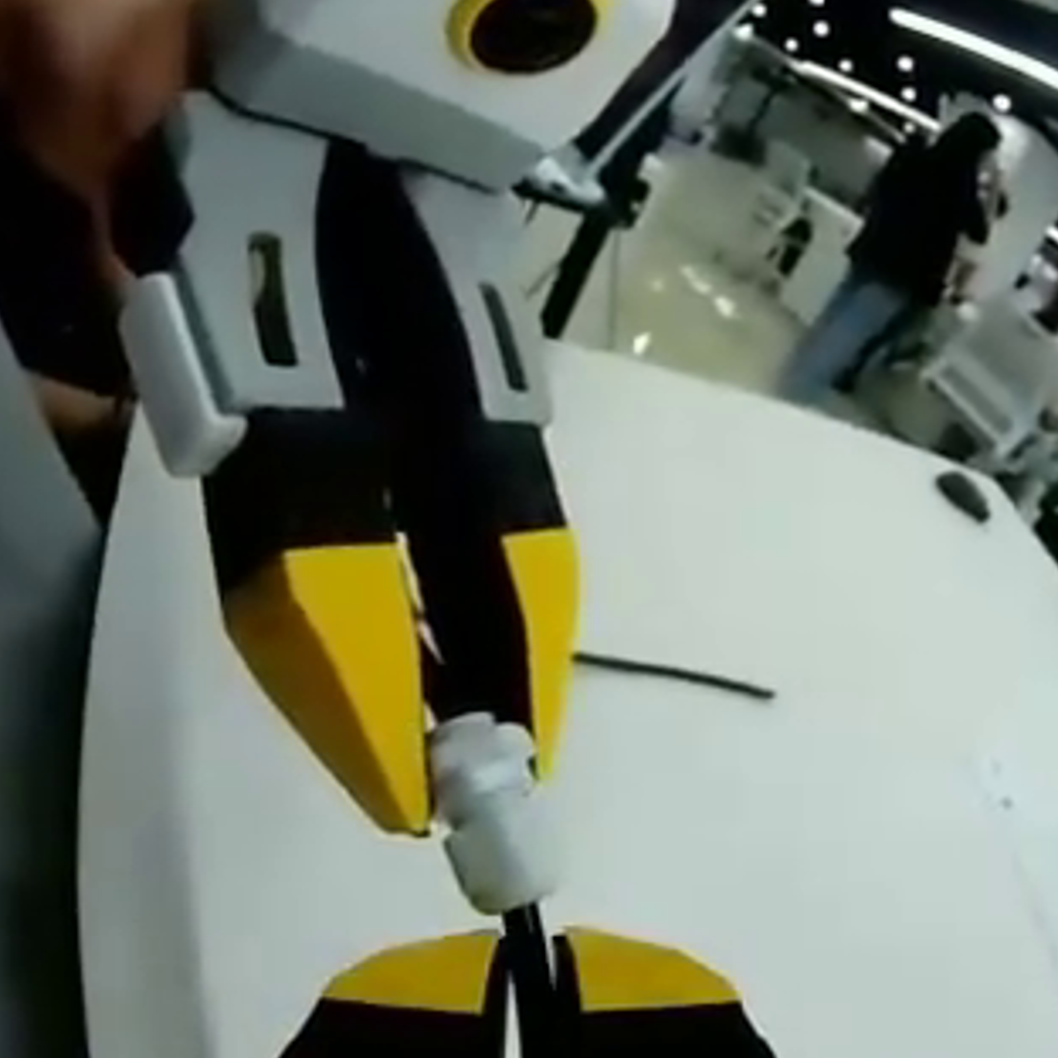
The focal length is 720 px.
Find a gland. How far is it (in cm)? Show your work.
Position in the image: (493, 795)
Edge pixels: (463, 715), (521, 907)
Size in the image = √((521 − 463)² + (907 − 715)²) = 201 px
True size ≈ 3.3 cm
Depth = focal length × true size ÷ size in the image = 720 × 3.3 ÷ 201 = 11.8 cm
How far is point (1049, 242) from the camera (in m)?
4.08
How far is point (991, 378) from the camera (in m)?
2.33
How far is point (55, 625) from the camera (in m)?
0.29
